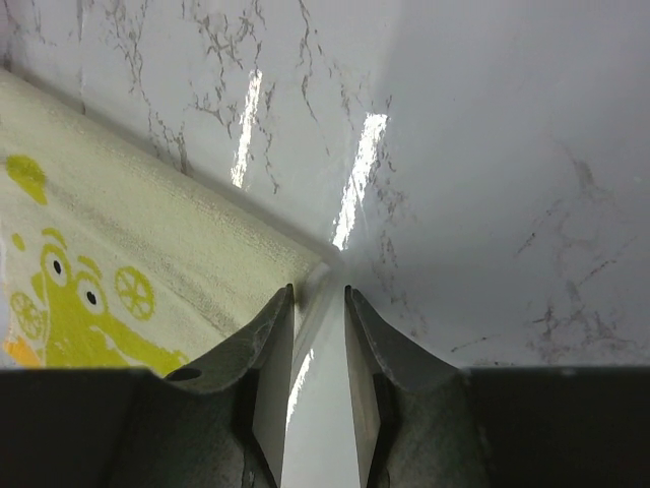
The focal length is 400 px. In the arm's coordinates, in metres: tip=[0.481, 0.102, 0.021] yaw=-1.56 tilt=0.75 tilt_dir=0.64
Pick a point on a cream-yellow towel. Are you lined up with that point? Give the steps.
Cream-yellow towel: at (134, 266)
Where the gripper would land if lowered vertically: (329, 291)
Error right in the image ≈ -0.116 m
Error up in the image ≈ -0.007 m (measured parallel to the ground, though from here the point appears above the landing spot)
Image right, in the arm's axes = (cos(yaw), sin(yaw)) = (cos(-1.56), sin(-1.56)) = (0.011, -1.000)
Image up, in the arm's axes = (-sin(yaw), cos(yaw)) = (1.000, 0.011)
Move = error right × image right + error up × image up = -0.116 × (0.011, -1.000) + (-0.007) × (1.000, 0.011) = (-0.008, 0.116) m
Target = tip + move = (0.481, 0.102) + (-0.008, 0.116) = (0.473, 0.218) m
Distance to move = √((-0.008)² + 0.116²) = 0.116 m
Lined up (within 0.02 m)? 0.116 ≥ 0.02, so no
